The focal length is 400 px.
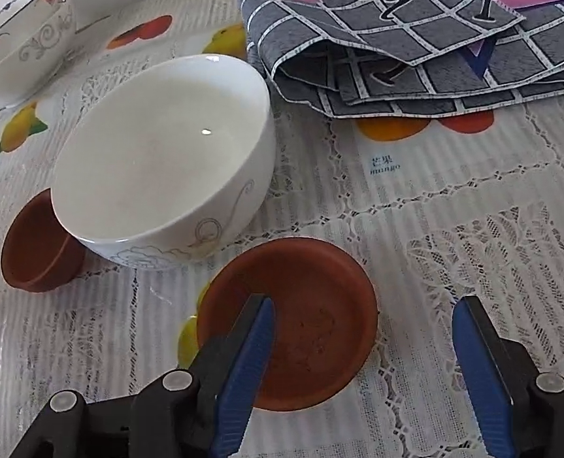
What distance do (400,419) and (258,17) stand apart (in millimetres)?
237

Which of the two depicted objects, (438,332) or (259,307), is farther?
(438,332)

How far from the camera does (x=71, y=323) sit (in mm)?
212

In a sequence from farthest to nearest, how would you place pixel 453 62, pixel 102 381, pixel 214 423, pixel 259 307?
pixel 453 62 > pixel 102 381 > pixel 259 307 > pixel 214 423

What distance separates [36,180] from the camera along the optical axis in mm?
298

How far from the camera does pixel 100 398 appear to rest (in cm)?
18.2

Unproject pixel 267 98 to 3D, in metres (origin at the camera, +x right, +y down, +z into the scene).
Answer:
(-0.008, -0.058, 0.176)

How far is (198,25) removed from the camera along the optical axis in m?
0.370

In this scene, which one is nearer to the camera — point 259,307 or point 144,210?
point 259,307

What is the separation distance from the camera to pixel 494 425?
69 millimetres

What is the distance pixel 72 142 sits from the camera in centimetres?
20.3

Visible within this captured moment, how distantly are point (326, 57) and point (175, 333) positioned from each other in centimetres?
18.2

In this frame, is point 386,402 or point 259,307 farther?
point 386,402

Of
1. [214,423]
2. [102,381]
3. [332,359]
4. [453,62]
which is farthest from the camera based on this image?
[453,62]

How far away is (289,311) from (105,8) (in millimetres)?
541

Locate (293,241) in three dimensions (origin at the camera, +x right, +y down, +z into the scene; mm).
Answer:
(5, 5, 169)

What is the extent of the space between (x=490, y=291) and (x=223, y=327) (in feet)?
0.379

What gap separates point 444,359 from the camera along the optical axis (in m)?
0.150

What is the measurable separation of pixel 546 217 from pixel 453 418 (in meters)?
0.109

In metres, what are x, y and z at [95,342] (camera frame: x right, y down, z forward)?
(-0.106, 0.063, 0.202)

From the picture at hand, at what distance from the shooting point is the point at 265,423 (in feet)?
0.515

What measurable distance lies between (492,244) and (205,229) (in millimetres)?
129

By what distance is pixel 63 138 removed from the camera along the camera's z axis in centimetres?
32.1
